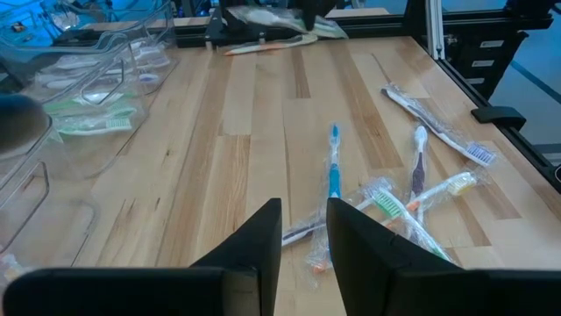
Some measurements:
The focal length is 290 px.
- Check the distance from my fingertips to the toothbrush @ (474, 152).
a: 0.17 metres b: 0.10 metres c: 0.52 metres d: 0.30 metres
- d: 0.30 metres
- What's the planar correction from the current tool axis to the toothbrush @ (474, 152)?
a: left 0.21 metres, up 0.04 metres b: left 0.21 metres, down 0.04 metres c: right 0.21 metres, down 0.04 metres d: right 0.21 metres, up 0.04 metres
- c: right 0.21 metres, down 0.04 metres
